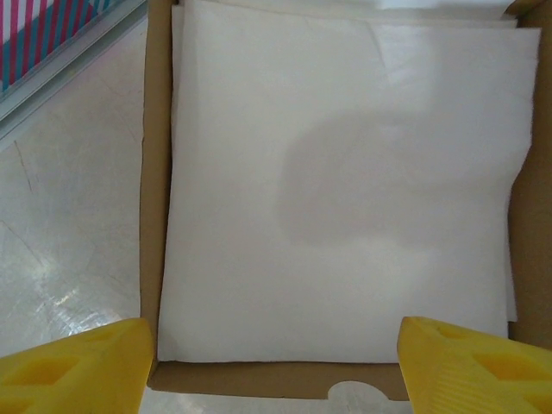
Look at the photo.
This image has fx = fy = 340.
Input: Is the flat cardboard box seen at <153, 172> to be moved right or left in the image to line up with the gripper, which stays still?
Output: right
Input: Judging by the photo, is the white napkins seen at <345, 191> left of the gripper fingertips or right of them?
Output: right
Input: Would the fingertips go beyond being level with the flat cardboard box seen at <153, 172> if the gripper moved 0.04m the way it points? Write 1 for yes and 0 for no.
Output: 0
